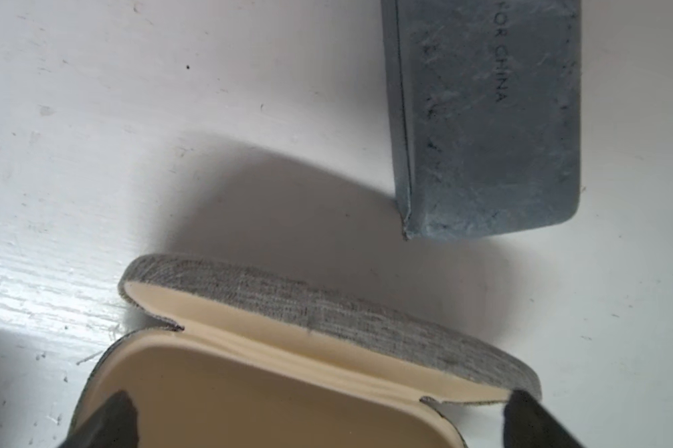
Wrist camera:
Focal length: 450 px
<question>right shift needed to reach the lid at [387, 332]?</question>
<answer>Yes.</answer>
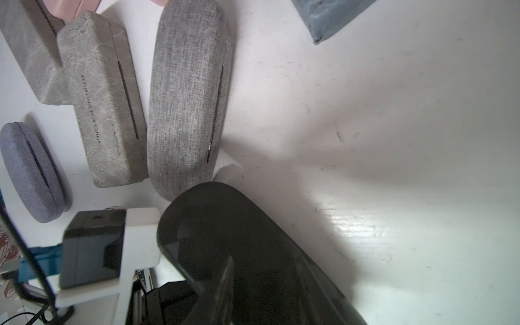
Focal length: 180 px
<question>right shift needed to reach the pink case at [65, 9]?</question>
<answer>No.</answer>
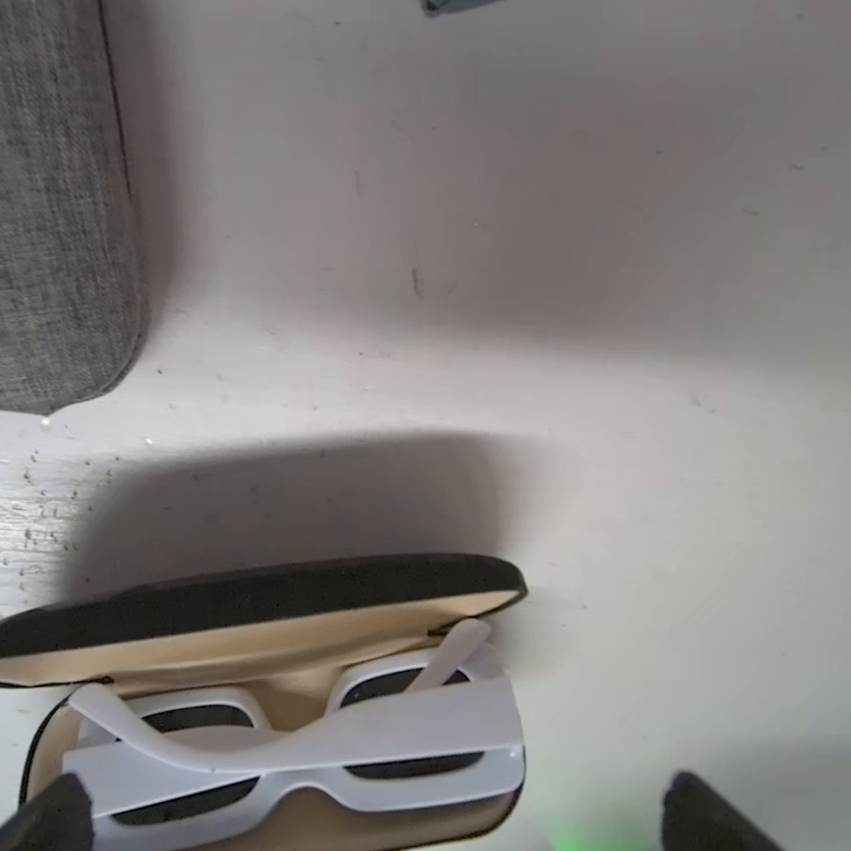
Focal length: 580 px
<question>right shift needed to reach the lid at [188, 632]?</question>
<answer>No.</answer>
